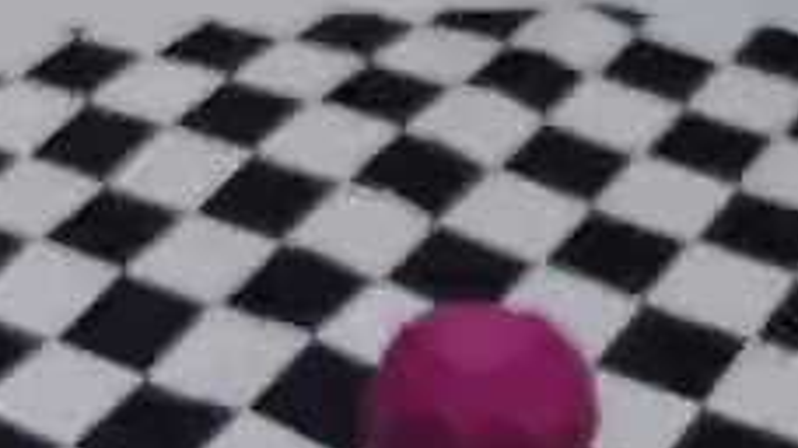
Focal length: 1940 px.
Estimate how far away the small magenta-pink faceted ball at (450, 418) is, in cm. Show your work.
Real span ≈ 3.2 cm
Edges: (365, 418), (596, 418)
Apparent span = 596 − 365 = 231 px
Depth = focal length × real span / apparent span = 1940 × 3.2 / 231 = 26.9 cm
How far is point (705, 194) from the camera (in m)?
0.352
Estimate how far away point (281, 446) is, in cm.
29.4
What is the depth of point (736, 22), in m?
0.401
